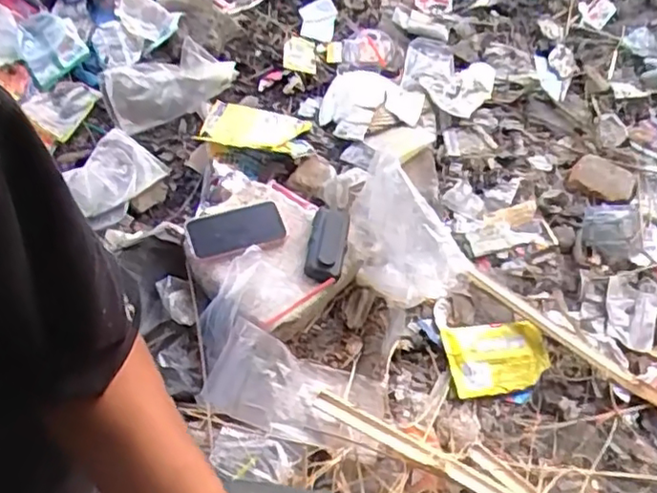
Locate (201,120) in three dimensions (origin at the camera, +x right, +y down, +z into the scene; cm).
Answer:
(-21.2, -20.9, 106.9)

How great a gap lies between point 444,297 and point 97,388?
65.2 centimetres

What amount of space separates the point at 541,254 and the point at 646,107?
0.375 meters

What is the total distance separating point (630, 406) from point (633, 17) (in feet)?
2.478

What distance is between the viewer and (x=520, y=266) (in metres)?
0.991

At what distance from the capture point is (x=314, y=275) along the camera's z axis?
85.5 cm

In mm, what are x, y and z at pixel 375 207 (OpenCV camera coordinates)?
(69, -57, 943)

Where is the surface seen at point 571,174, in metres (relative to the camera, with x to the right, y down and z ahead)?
(0.402, -0.119, 1.063)

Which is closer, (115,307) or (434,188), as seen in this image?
(115,307)

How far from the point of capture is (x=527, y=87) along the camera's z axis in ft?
3.727

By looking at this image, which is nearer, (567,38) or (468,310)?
(468,310)

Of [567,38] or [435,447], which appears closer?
[435,447]

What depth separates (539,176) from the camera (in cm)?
106.5

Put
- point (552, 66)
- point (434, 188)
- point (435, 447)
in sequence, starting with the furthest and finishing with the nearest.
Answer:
point (552, 66) → point (434, 188) → point (435, 447)

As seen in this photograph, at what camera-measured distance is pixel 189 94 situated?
105.5 centimetres

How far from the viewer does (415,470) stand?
80.3 centimetres

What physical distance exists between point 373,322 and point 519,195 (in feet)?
1.092

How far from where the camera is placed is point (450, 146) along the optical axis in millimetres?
1090

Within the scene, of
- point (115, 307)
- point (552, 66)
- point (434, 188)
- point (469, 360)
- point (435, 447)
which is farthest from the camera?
point (552, 66)

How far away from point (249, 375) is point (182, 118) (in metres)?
0.458

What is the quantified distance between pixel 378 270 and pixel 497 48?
0.520 metres

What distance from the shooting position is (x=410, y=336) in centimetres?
91.5

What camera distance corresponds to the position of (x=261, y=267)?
2.726ft
